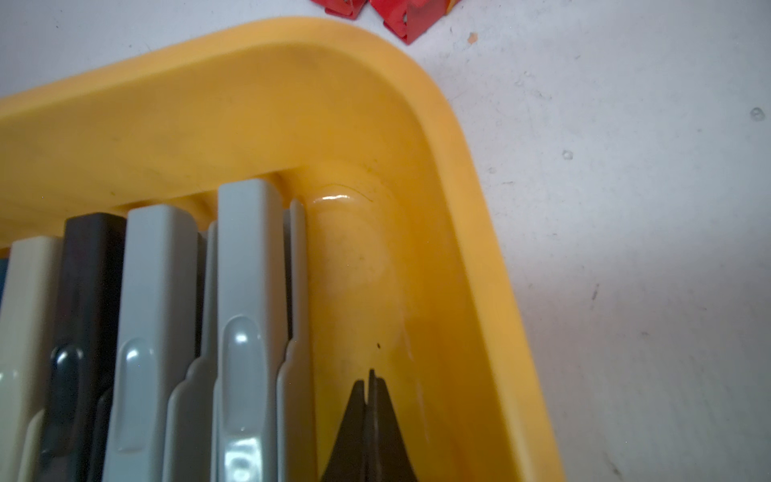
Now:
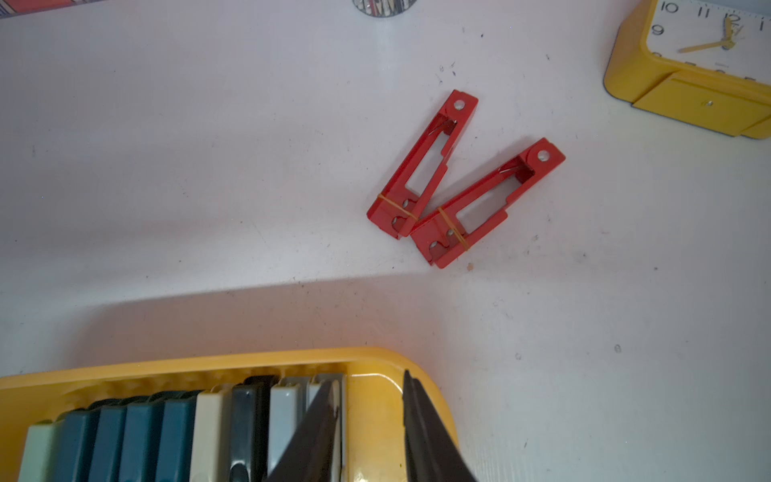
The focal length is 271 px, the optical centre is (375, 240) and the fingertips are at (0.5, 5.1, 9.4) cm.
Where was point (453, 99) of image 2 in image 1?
out of view
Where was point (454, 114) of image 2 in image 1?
out of view
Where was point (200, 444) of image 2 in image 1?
[8, 320]
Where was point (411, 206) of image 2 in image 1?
out of view
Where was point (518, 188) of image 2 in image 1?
out of view
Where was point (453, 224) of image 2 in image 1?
out of view
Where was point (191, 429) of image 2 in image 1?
[2, 299]
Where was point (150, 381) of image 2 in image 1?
out of view
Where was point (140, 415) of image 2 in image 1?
out of view
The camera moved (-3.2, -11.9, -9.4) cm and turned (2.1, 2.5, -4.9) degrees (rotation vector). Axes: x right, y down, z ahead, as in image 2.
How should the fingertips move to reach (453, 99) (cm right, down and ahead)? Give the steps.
Match in image 1: out of view, so can't triangulate
Estimated depth ≈ 26.4 cm
Right of the camera ≈ 7.6 cm
Down from the camera ≈ -12.9 cm
Offset = (right, down, depth) - fingertips = (7.6, -12.9, 26.4) - (0.5, 5.1, 9.4) = (7.1, -18.0, 17.0) cm
Would the fingertips close on that exact spot? no
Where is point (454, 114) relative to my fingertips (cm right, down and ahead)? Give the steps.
Match in image 1: out of view, so can't triangulate
Estimated depth ≈ 26.1 cm
Right of the camera ≈ 7.7 cm
Down from the camera ≈ -11.3 cm
Offset = (right, down, depth) - fingertips = (7.7, -11.3, 26.1) - (0.5, 5.1, 9.4) = (7.2, -16.4, 16.7) cm
Would the fingertips close on that exact spot? no
